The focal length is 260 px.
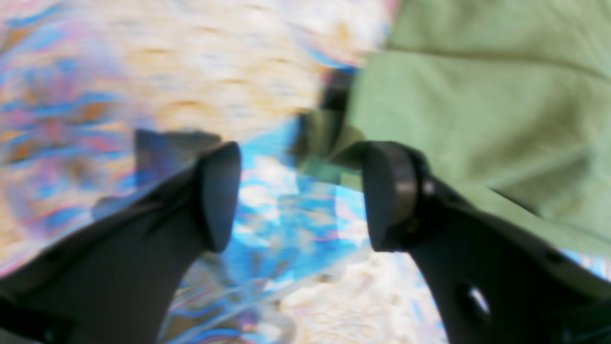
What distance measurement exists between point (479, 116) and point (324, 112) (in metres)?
0.089

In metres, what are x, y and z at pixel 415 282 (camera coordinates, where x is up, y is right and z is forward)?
(-0.075, 0.073, 0.178)

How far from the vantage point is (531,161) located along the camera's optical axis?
0.489 feet

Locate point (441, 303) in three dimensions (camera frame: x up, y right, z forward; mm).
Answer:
(-40, 41, 80)

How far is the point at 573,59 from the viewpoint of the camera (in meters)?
0.153

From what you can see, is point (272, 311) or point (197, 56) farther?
point (272, 311)

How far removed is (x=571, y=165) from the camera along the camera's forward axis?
0.489ft

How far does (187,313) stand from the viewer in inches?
6.10

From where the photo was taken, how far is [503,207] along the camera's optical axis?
0.510 ft

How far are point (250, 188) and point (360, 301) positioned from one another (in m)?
0.105

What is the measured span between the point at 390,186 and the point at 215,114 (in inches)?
4.22

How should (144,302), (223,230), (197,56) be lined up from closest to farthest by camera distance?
(144,302) → (223,230) → (197,56)

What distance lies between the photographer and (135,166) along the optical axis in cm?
14.2

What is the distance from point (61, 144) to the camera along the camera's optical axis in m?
0.135

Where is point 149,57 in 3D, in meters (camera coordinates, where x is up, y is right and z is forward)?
(0.062, -0.085, 0.136)

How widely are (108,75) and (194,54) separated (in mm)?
45

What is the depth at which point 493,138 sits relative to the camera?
14.9 cm

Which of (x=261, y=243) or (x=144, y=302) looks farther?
(x=261, y=243)

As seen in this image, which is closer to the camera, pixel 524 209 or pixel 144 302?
pixel 144 302

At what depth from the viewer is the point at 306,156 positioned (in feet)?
0.510

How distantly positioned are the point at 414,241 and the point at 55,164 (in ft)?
0.590

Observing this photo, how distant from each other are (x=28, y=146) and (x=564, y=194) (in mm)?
304

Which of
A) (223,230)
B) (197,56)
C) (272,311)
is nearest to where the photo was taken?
(223,230)
